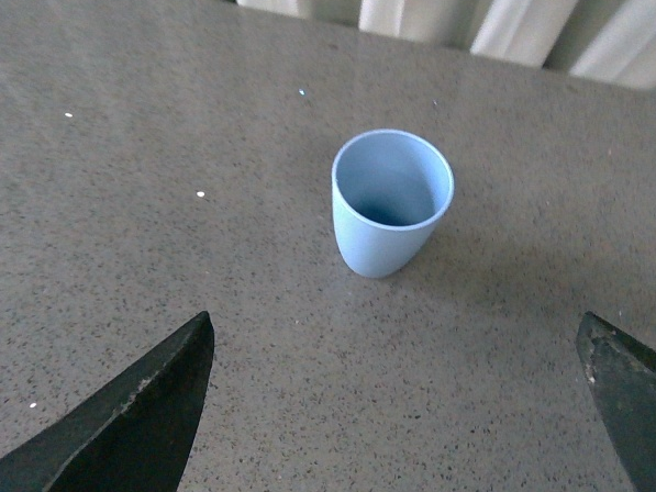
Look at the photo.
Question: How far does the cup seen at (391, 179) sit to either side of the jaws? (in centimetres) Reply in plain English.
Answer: The horizontal offset in the image from the tool tip to the cup seen at (391, 179) is 2.2 centimetres to the right.

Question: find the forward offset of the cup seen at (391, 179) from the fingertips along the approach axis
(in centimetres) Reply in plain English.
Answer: To be level with the cup seen at (391, 179), the gripper must still advance 22.8 centimetres.

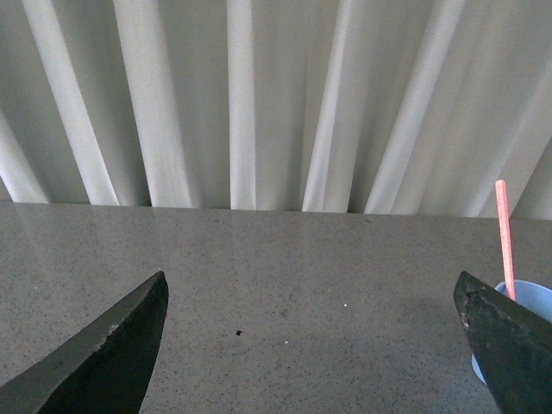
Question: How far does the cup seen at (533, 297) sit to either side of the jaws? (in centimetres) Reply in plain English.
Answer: The horizontal offset in the image from the tool tip to the cup seen at (533, 297) is 25.3 centimetres to the right.

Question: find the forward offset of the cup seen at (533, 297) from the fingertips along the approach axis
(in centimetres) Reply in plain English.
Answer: To be level with the cup seen at (533, 297), the gripper must still advance 17.8 centimetres.

